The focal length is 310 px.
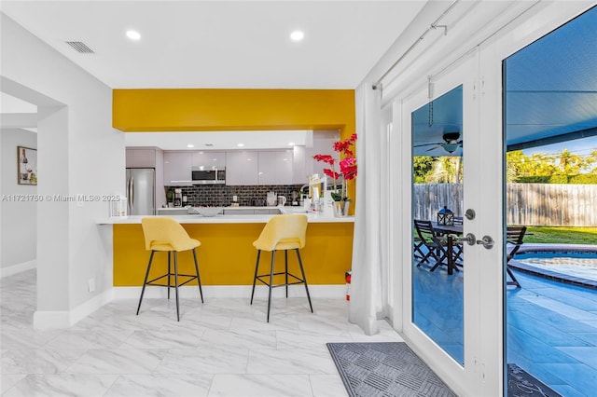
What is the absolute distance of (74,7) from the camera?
2.06 meters

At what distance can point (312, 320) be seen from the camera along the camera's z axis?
298 cm

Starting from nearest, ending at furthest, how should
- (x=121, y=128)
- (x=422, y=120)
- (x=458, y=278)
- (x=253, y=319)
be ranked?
(x=458, y=278)
(x=422, y=120)
(x=253, y=319)
(x=121, y=128)

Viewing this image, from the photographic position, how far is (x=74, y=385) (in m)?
1.99

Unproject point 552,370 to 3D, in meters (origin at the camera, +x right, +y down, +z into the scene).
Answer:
(1.15, 0.78, 1.42)

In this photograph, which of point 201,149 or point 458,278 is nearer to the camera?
point 458,278

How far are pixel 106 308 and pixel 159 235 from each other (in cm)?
110

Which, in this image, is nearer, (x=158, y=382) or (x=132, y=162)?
(x=158, y=382)

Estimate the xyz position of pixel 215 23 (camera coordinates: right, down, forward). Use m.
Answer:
(-0.60, -1.26, 2.25)

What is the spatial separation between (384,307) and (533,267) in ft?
5.78

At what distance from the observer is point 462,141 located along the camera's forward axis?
186 centimetres

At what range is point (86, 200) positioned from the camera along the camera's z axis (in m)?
3.14

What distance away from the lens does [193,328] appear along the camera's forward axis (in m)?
2.80

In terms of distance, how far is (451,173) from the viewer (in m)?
2.00

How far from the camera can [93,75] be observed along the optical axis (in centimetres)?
314

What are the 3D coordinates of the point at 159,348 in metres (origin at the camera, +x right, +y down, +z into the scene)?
(-1.08, 1.17, 2.46)

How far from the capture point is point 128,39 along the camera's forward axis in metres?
2.45

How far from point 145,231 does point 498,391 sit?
2.99 metres

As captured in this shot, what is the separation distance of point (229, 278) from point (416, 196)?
7.51 ft

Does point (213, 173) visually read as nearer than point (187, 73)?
No

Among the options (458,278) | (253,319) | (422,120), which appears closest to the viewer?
(458,278)

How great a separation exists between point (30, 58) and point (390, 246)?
11.0 feet

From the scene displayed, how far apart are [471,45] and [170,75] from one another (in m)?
2.68
